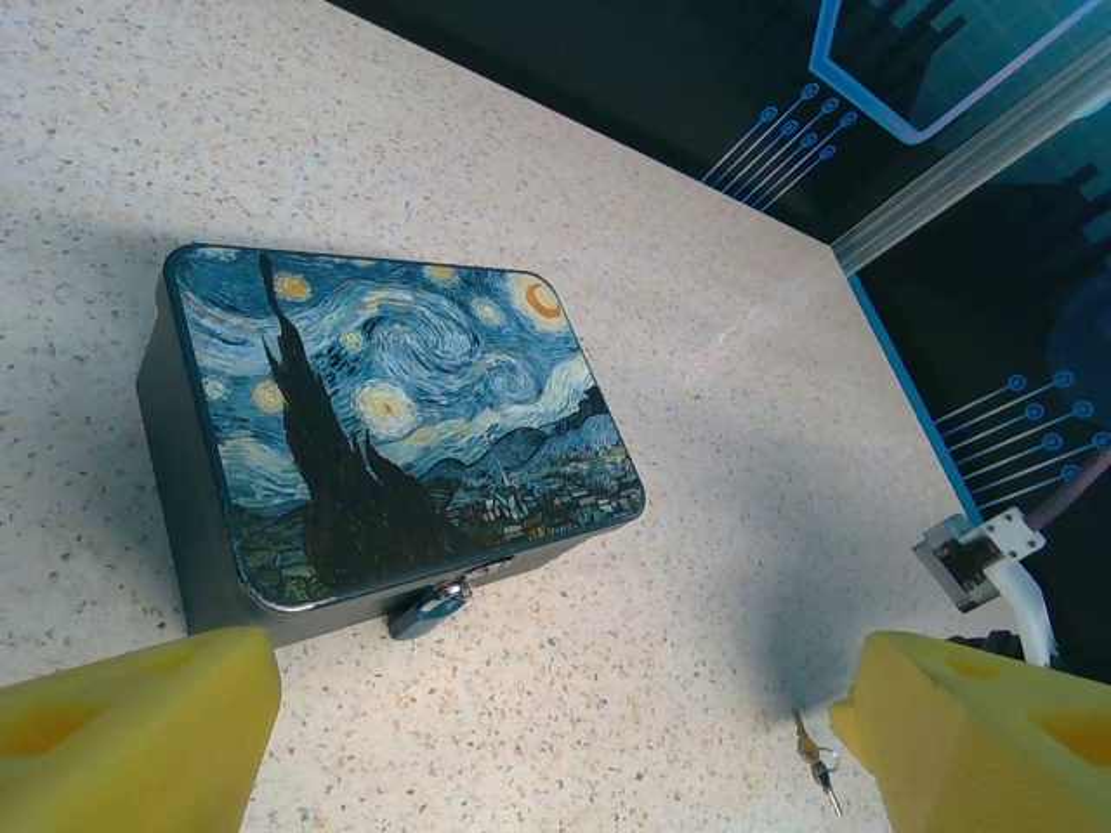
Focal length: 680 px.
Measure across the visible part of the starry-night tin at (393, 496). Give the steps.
True size ≈ 15.1 cm
Edges: (380, 259), (401, 633)
Size in the image = √((401 − 380)² + (633 − 259)²) = 375 px
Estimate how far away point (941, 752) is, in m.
0.073
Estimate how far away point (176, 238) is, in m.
0.308
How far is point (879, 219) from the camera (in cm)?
85.6
